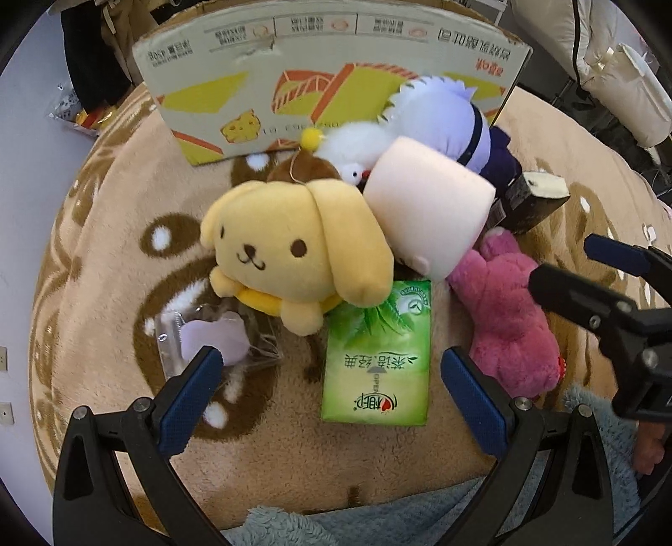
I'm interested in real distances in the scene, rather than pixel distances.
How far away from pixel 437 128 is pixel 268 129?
0.11 meters

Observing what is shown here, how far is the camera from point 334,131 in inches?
5.45

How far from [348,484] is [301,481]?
0.098ft

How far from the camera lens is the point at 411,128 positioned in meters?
0.13

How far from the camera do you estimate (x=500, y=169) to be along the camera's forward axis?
0.14 meters

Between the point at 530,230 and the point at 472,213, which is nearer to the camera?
the point at 472,213

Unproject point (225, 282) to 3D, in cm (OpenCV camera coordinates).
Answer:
(-5.5, 0.5, 12.5)

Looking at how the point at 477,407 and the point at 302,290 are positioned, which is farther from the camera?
the point at 302,290

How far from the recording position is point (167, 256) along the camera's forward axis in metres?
0.15

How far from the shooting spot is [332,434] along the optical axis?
0.439 ft

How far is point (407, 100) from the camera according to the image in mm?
126

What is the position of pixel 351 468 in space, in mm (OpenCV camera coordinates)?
(12, 121, 128)

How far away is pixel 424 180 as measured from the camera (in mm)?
92

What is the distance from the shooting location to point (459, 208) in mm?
87

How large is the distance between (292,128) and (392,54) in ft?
0.28

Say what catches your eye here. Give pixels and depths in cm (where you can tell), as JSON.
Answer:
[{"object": "yellow dog plush", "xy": [290, 248], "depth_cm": 9.9}, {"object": "green tissue pack", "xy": [378, 361], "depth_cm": 11.6}, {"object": "open cardboard box", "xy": [336, 55], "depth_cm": 10.6}, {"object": "patterned blanket", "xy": [105, 235]}]

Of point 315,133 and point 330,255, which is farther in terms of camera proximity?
point 315,133

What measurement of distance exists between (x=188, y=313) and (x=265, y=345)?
0.05 meters
